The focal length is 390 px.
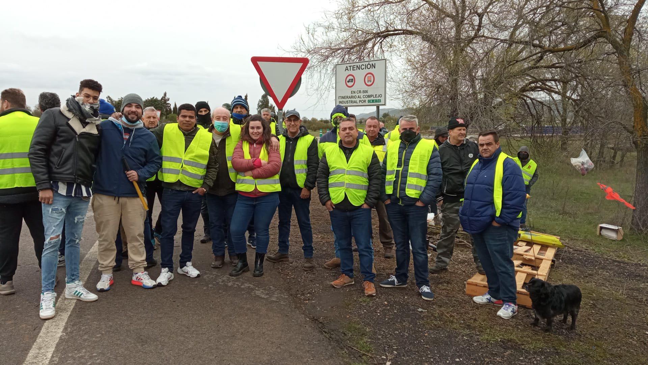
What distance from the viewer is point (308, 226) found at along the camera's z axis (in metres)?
5.36

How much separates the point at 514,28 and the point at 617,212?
4.47 metres

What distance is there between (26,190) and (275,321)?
294 centimetres

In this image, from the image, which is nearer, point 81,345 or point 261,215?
point 81,345

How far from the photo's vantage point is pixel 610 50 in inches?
284

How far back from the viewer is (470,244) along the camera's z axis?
21.5 ft

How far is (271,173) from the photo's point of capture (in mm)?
4758

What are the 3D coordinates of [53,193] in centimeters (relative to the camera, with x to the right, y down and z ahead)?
(-268, 11, 385)

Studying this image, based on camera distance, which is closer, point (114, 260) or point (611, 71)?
point (114, 260)

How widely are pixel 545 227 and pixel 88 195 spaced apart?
8236 millimetres

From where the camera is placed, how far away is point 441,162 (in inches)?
201

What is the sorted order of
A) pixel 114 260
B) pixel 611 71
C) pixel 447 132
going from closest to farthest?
pixel 114 260 < pixel 447 132 < pixel 611 71

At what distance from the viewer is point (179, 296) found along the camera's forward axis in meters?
4.18

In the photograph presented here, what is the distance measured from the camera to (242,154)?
15.6 feet

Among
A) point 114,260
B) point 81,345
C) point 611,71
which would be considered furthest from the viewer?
point 611,71

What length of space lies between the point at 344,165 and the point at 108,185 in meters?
2.61

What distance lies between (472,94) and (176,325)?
23.7 feet

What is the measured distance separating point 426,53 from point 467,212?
5738 mm

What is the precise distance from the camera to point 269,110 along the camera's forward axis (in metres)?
6.91

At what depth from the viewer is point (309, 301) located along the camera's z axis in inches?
165

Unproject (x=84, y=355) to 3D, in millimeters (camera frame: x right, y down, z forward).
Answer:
(-1842, 1326, 2988)

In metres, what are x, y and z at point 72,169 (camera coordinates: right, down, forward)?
(-2.50, -0.13, 3.87)

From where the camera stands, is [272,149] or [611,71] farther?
[611,71]
